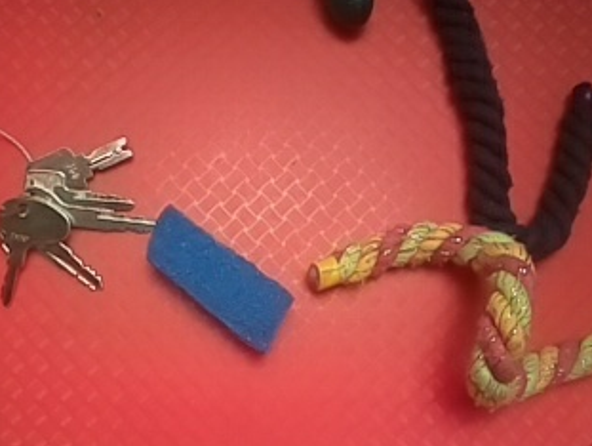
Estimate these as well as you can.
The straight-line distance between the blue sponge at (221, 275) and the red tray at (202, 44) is 11.8 cm.
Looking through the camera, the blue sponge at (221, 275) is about 27.9 cm away.
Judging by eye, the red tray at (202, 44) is 31.8 cm from the camera.
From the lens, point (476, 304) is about 30.1 cm away.
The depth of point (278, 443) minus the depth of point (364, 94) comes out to -4.6 cm.
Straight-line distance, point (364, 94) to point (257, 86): 5.2 cm.
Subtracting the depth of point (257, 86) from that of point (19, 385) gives -4.8 cm.
